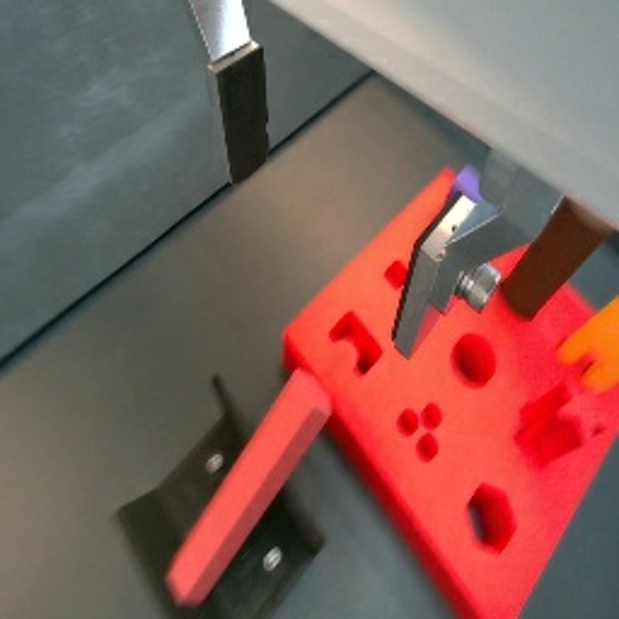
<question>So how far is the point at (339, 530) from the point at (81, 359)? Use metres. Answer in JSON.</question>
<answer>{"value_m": 0.270}</answer>
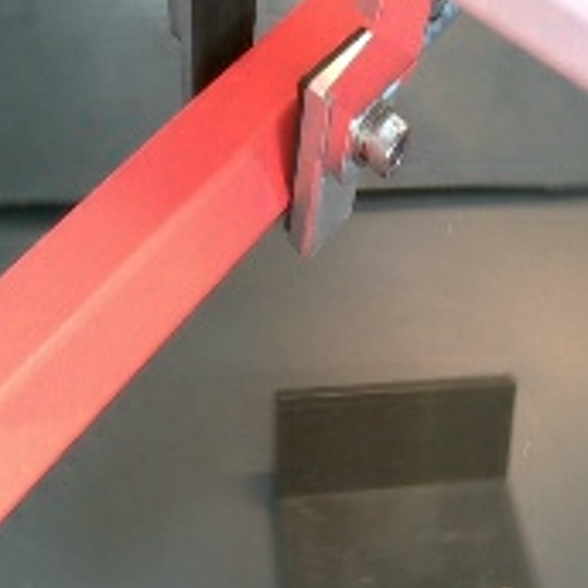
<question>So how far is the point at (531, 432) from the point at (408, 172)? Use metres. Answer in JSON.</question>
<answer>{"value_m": 0.140}</answer>
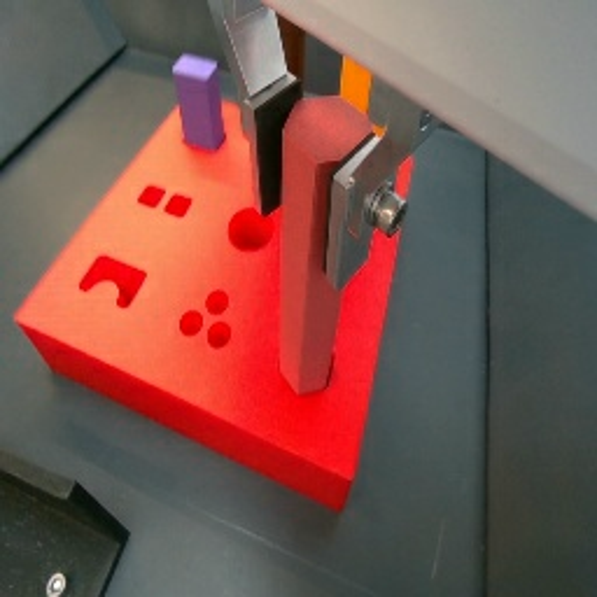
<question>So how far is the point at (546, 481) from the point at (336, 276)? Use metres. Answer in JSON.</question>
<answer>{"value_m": 0.176}</answer>
